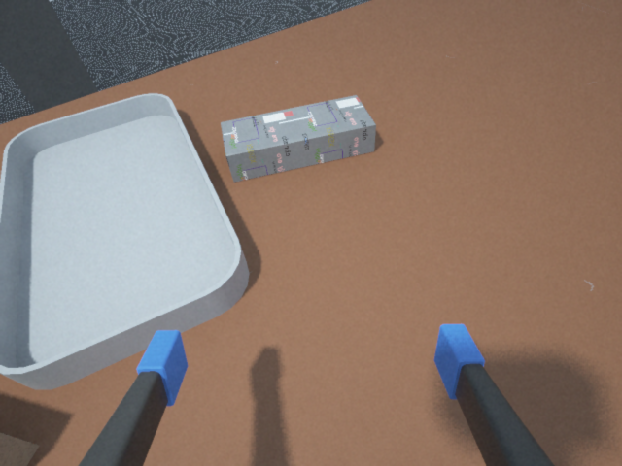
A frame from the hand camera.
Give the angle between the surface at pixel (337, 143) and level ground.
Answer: 90°.
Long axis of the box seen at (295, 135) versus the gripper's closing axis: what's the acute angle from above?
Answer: 13°.
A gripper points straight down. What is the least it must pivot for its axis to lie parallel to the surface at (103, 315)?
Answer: 90°.
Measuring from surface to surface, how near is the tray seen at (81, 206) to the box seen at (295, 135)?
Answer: 1.7 centimetres.
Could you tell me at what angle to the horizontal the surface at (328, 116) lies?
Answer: 0°.
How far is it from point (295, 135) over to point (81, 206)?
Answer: 16.4 centimetres.
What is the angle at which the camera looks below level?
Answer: 50°.
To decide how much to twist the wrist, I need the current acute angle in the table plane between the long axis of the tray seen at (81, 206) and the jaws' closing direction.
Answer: 65°.
